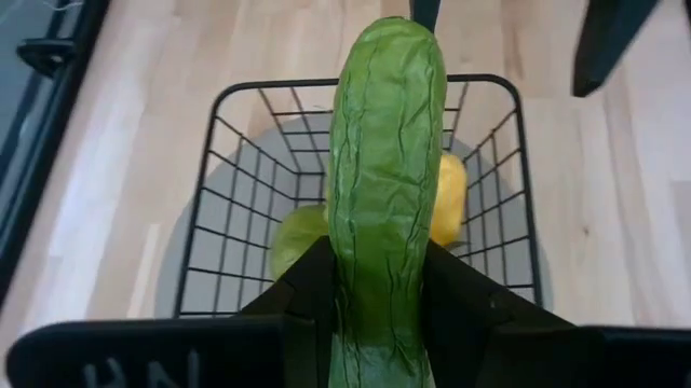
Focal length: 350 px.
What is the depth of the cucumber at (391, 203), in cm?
8.5
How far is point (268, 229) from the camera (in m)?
0.383
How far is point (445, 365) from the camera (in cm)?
7.6
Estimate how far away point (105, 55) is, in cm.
50.8
